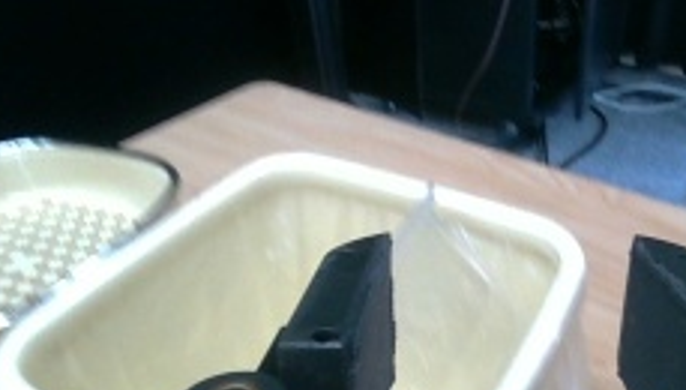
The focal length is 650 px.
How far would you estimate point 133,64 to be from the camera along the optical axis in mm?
1365

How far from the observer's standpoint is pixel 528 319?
0.25m

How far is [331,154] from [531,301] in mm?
395

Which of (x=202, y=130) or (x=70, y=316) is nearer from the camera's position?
(x=70, y=316)

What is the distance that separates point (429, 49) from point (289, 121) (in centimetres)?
100.8

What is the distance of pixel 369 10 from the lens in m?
1.67

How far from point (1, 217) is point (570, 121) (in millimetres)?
1801

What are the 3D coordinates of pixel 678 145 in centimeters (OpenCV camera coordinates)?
(95.1, -14.6, 174.7)

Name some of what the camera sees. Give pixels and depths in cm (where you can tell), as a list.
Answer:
- cream tub (531, 241): 24.5 cm
- film (447, 274)

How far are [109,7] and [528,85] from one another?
38.44 inches

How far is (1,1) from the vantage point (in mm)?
1145

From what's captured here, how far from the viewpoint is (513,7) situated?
59.98 inches

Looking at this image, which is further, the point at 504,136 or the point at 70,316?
the point at 504,136

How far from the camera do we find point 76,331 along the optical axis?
9.39 inches

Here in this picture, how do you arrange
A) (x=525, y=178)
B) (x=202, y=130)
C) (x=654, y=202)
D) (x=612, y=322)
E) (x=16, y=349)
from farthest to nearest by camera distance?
1. (x=202, y=130)
2. (x=525, y=178)
3. (x=654, y=202)
4. (x=612, y=322)
5. (x=16, y=349)

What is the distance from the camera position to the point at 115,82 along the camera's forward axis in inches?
52.79

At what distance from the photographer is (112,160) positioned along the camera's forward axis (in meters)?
0.38

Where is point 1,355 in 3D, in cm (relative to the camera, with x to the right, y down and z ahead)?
(-10.6, 5.1, 21.8)
